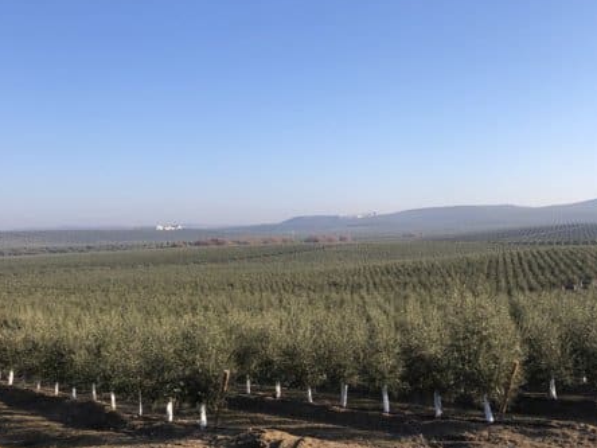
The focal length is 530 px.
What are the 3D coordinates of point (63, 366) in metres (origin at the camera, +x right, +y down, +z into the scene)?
(-14.08, 8.64, 33.41)

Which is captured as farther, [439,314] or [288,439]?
[439,314]

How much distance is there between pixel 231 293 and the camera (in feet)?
241

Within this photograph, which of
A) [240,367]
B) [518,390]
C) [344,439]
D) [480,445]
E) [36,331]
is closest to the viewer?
[480,445]

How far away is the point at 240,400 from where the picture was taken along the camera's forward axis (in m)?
28.6

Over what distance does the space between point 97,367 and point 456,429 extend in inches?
751

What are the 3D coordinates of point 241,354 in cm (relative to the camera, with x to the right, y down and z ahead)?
(-313, 730, 3009)

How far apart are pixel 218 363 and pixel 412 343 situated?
893 centimetres

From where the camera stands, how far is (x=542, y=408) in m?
23.5

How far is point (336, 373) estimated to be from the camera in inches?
1040

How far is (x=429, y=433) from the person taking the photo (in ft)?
61.0

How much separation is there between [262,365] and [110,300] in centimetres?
4957

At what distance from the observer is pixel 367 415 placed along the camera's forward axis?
2314 centimetres

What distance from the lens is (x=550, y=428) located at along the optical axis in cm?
1715

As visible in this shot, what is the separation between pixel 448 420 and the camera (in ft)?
68.3

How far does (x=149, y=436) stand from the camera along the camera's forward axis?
848 inches

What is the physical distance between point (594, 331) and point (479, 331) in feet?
25.0

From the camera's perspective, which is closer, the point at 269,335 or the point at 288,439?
the point at 288,439

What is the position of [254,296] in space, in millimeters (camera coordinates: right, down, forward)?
(-5332, 9134, 67189)

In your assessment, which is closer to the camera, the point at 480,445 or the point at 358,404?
the point at 480,445

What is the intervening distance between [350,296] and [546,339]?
38731 millimetres

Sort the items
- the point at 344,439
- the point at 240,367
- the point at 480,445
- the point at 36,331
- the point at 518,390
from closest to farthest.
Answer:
the point at 480,445 < the point at 344,439 < the point at 518,390 < the point at 240,367 < the point at 36,331

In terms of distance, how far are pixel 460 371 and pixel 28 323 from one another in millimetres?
35243
